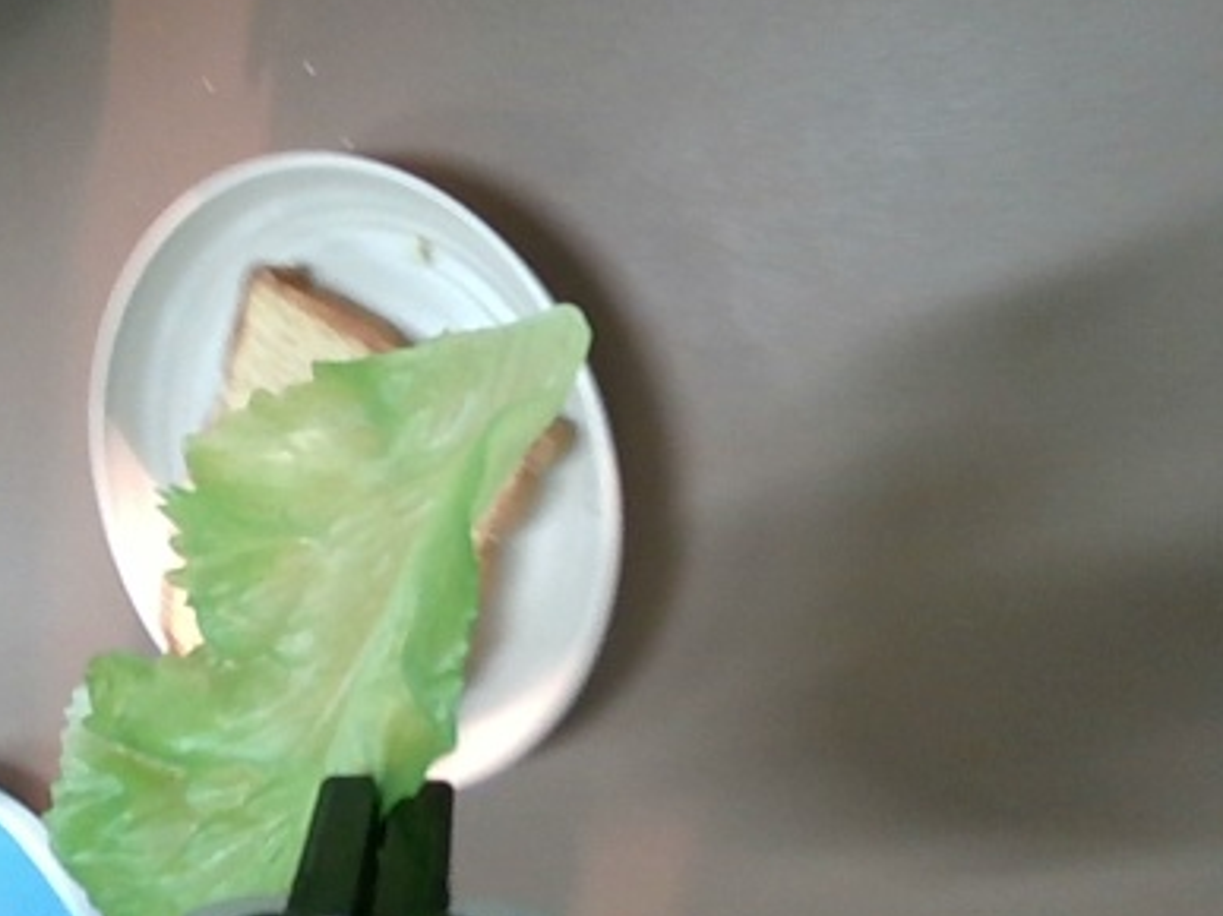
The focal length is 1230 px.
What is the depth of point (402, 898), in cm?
12.9
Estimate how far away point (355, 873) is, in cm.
13.4
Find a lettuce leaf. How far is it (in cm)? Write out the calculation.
Position in the image: (333, 500)
Endpoints: (180, 554), (462, 682)
Apparent size = √((462 - 180)² + (682 - 554)²) = 310 px
True size ≈ 4.4 cm
Distance = focal length · true size / apparent size = 1230 · 4.4 / 310 = 17.5 cm
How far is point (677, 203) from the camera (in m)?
0.33
